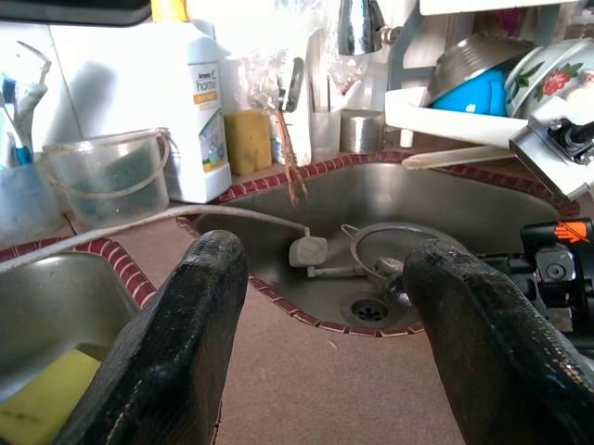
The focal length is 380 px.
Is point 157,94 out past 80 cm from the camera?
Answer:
No.
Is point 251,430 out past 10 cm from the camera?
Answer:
Yes.
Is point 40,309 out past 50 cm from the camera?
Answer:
No.
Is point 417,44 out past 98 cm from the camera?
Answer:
No.
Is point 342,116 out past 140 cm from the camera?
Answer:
No.
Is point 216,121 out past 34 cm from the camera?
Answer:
Yes.
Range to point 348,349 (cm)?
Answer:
It's 23.8 cm away.
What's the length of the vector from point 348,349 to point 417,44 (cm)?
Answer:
Estimated: 64.3 cm.
